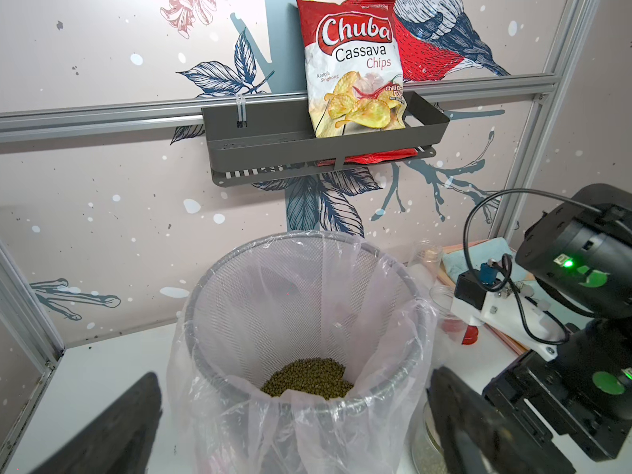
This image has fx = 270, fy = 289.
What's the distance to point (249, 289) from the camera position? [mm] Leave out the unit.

359

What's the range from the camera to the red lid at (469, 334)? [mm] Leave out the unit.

571

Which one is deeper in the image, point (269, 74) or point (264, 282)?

point (269, 74)

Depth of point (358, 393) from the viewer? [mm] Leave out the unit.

189

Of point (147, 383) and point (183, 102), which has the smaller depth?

point (147, 383)

